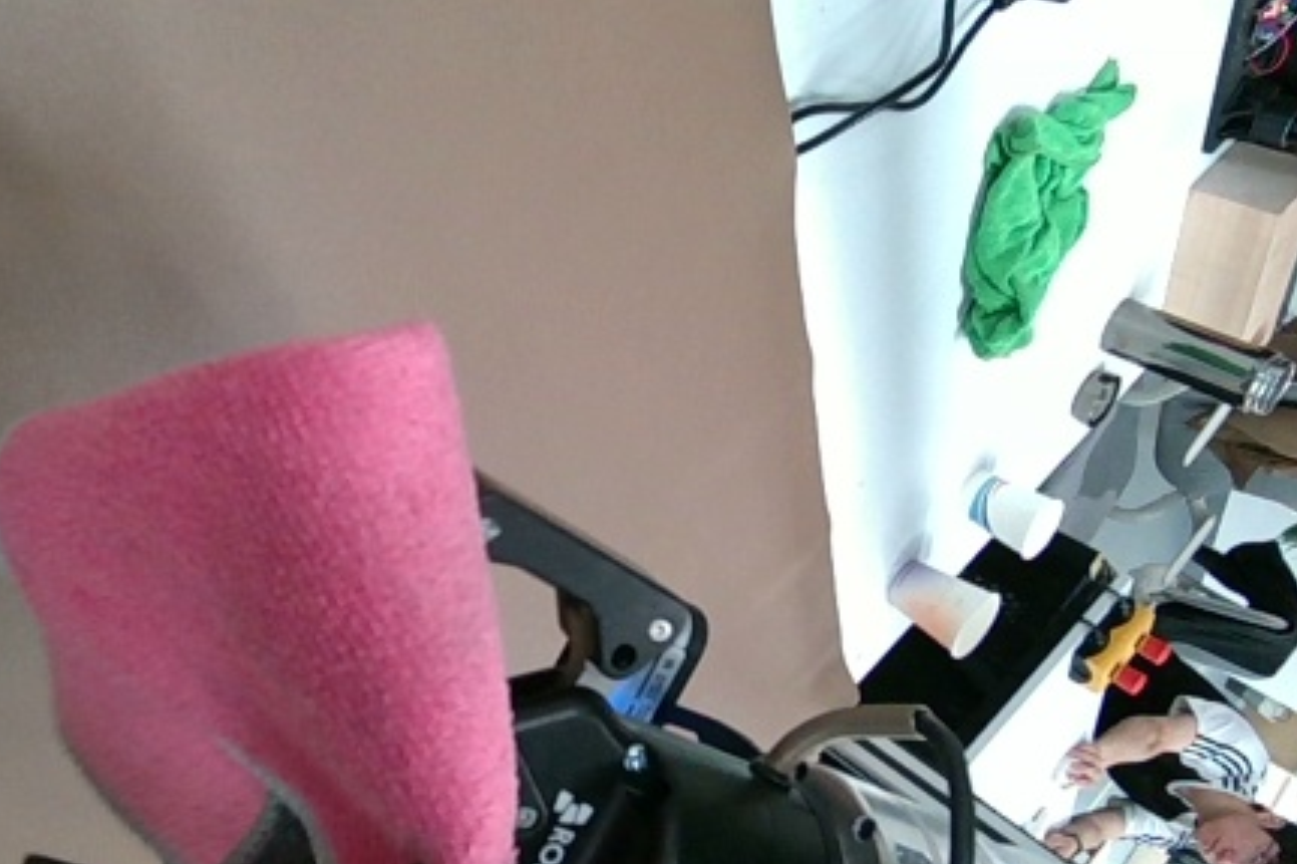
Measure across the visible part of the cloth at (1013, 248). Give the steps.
Actual span ≈ 21.3 cm
Endpoints: (975, 354), (1071, 91)
Span in pixels = √((1071 - 975)² + (354 - 91)²) = 280 px
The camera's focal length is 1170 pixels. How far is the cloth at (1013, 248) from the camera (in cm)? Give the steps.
Depth = focal length × actual span / span in pixels = 1170 × 21.3 / 280 = 89.0 cm
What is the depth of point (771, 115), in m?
0.665
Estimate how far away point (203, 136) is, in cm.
44.0
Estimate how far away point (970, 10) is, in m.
0.752
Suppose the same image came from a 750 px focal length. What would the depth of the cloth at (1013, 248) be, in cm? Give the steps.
Depth = focal length × actual span / span in pixels = 750 × 21.3 / 280 = 57.1 cm
